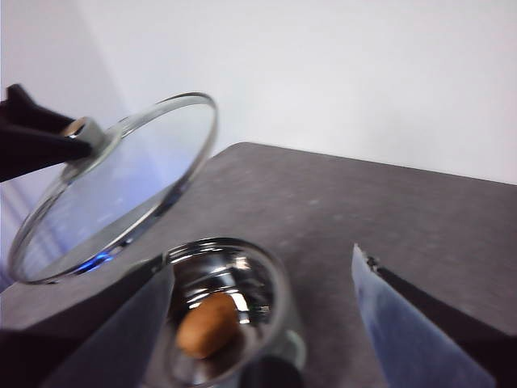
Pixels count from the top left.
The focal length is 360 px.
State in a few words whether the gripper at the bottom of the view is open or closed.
It is open.
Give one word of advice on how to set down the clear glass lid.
Gently
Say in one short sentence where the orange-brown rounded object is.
The orange-brown rounded object is inside the shiny metal pot.
How close are the fingertips to the uncovered steamer located at (243, 271), distance-wise? Measure in mm. No need to be exact. Don't use digits.
Three hundred ninety-five millimetres
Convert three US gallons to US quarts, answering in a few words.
12 US quarts
